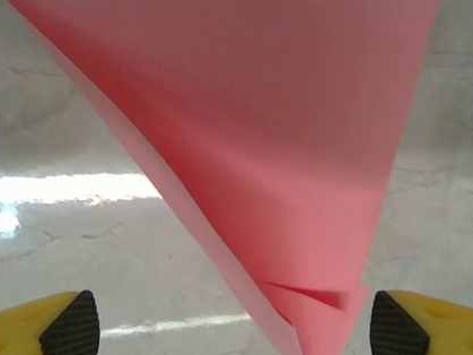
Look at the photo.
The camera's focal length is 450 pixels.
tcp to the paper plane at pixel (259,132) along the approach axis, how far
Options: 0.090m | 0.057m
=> 0.057m
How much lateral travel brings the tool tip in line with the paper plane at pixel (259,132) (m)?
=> 0.008m right
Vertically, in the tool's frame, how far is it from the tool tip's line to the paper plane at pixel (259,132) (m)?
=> 0.016m up
